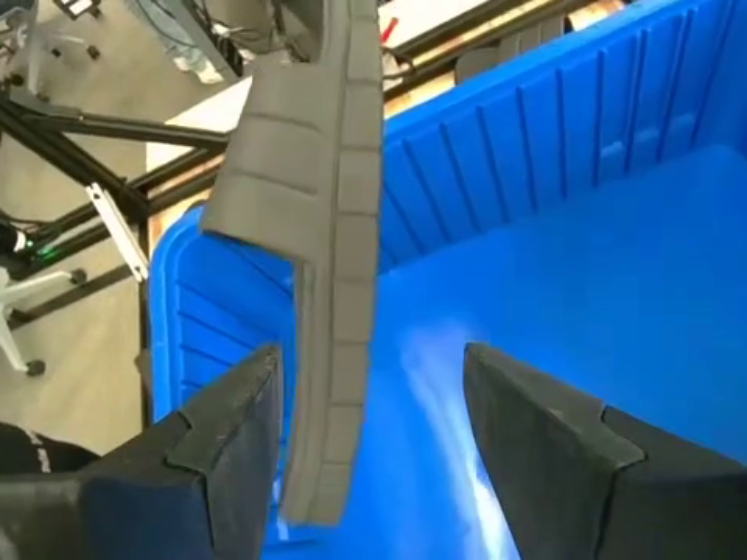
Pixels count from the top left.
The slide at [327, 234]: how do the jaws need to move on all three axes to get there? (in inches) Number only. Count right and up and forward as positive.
[-0.6, 0.1, 3.6]
